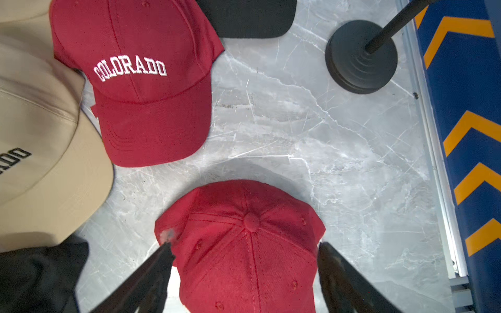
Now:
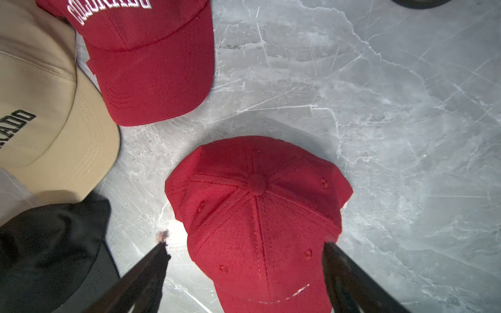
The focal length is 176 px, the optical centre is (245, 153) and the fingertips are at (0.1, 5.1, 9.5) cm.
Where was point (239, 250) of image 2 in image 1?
[236, 284]
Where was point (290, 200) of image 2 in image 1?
[278, 236]
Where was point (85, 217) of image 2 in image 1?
[60, 263]
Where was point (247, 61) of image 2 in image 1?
[238, 118]
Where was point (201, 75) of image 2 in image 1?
[200, 127]
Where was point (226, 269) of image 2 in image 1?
[222, 305]
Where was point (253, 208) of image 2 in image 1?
[248, 243]
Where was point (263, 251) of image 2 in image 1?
[258, 284]
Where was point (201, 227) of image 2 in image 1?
[198, 264]
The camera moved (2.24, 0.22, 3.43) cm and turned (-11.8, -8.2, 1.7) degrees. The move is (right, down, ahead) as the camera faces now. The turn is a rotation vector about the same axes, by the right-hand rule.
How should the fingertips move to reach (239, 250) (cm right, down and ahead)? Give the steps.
In image 1: (236, 284)
Lens distortion: small
With the camera's turn undone = (236, 284) rotated by (11.8, 8.2, -1.7) degrees = (264, 235)
Shift in x = 264 - 239 = 25 px
Pixels from centre = 264 - 245 = 19 px
Depth = (focal length * move right - pixels from centre * move ahead) / shift = (176 * 2.24 - 19 * 3.43) / 25 = (394.24 - 65.17) / 25 = 329.07 / 25 = 13.2 cm
Right of the camera ≈ -0.4 cm
Down from the camera ≈ 6.8 cm
From the fingertips = (right, down, depth) - fingertips = (-0.4, 6.8, 13.2) - (0.1, 5.1, 9.5) = (-0.5, 1.7, 3.7) cm
Between the fingers? no
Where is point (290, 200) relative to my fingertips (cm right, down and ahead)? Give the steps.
In image 1: (278, 236)
Lens distortion: small
With the camera's turn undone = (278, 236) rotated by (11.8, 8.2, -1.7) degrees = (304, 196)
Shift in x = 304 - 290 = 14 px
Pixels from centre = 304 - 245 = 59 px
Depth = (focal length * move right - pixels from centre * move ahead) / shift = (176 * 2.24 - 59 * 3.43) / 14 = (394.24 - 202.37) / 14 = 191.87 / 14 = 13.7 cm
Right of the camera ≈ 3.6 cm
Down from the camera ≈ 3.5 cm
From the fingertips = (right, down, depth) - fingertips = (3.6, 3.5, 13.7) - (0.1, 5.1, 9.5) = (3.5, -1.6, 4.2) cm
Between the fingers? no
